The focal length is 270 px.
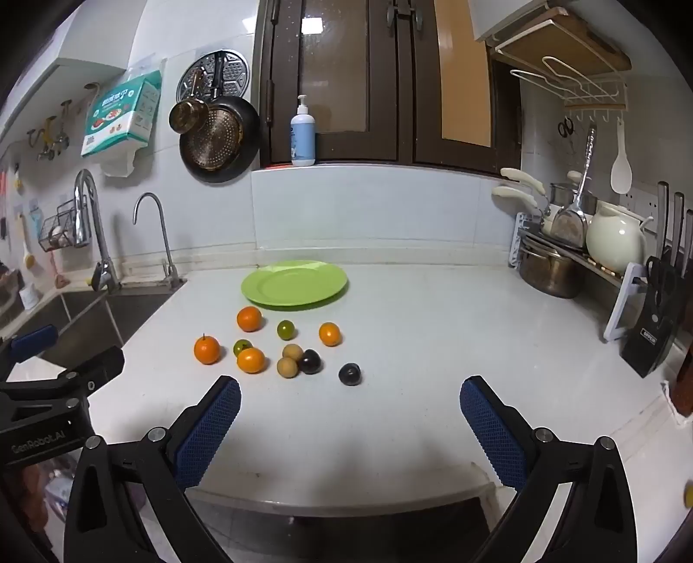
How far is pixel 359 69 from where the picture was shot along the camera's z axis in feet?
1.70

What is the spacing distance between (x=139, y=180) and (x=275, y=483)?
2.641 feet

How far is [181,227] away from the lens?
0.61 m

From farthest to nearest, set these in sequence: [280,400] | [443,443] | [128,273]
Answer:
[128,273], [280,400], [443,443]

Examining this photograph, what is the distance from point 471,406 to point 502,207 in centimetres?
71.0

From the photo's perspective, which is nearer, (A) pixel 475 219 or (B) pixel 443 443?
(B) pixel 443 443

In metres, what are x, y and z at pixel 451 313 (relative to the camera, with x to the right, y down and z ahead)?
(0.182, 0.028, 0.457)

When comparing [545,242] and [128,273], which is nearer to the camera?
[545,242]

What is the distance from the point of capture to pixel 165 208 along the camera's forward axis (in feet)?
1.90

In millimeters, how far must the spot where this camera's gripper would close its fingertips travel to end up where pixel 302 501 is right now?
150

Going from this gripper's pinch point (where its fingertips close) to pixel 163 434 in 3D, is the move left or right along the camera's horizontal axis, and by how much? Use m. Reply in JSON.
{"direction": "left", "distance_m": 0.060}

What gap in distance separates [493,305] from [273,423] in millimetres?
451

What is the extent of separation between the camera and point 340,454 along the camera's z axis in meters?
0.22

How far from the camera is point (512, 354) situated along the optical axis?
1.137ft

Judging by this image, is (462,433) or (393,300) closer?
(462,433)

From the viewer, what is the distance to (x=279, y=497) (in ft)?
0.58

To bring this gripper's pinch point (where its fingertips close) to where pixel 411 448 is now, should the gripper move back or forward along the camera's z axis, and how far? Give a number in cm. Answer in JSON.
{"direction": "forward", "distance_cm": 9.8}

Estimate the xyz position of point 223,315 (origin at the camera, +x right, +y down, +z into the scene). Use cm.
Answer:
(-22.9, 3.3, 44.4)

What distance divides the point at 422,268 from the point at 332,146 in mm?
391

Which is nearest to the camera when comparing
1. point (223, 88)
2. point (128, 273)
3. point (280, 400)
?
point (280, 400)

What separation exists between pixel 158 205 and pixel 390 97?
2.080 ft

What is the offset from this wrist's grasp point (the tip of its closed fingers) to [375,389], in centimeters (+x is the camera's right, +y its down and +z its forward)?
(2.9, 7.2, 17.2)

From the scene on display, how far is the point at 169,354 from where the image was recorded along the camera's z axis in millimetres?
339

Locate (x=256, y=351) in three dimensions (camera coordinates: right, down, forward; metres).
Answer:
(-0.118, 0.068, 0.318)

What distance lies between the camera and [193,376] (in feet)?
1.00

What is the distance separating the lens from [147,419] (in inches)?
8.89

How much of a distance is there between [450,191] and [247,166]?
504 millimetres
